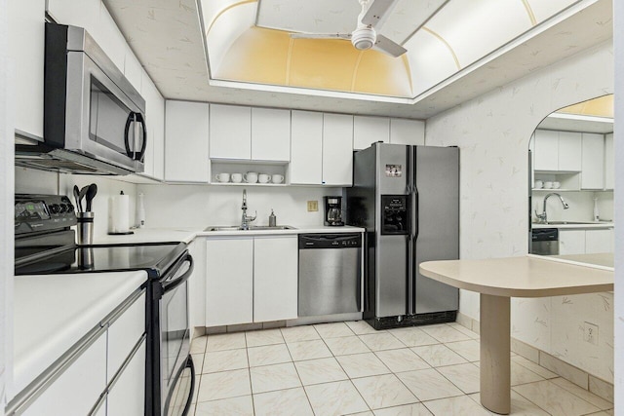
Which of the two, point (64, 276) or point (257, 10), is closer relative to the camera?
point (64, 276)

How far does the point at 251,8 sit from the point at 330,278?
2.40 metres

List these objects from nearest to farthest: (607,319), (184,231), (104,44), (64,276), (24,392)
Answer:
(24,392)
(64,276)
(104,44)
(607,319)
(184,231)

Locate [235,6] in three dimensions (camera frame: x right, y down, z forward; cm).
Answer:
(-56, -148, 238)

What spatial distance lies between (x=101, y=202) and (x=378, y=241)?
2292mm

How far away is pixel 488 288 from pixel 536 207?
132 cm

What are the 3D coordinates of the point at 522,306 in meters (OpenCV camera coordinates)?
(1.66, 0.78, 2.56)

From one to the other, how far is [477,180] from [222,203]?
8.36 feet

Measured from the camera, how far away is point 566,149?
2311 mm

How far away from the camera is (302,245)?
3.08 metres

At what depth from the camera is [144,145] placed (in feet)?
5.98

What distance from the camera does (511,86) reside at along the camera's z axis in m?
2.66

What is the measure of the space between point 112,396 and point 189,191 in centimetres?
266

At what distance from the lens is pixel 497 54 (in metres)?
2.24

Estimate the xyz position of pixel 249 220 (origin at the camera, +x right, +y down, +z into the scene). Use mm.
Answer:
(-656, 132, 3379)

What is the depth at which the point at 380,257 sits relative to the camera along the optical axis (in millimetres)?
3051

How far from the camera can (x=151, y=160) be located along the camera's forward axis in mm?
2492

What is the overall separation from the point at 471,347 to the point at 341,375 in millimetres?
1205

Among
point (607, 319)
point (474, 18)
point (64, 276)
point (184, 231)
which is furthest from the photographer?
point (184, 231)

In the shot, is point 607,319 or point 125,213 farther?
point 125,213

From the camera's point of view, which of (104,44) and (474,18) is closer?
(104,44)

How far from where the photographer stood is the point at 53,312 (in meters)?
0.76

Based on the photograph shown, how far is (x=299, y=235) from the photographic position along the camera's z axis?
3076 millimetres
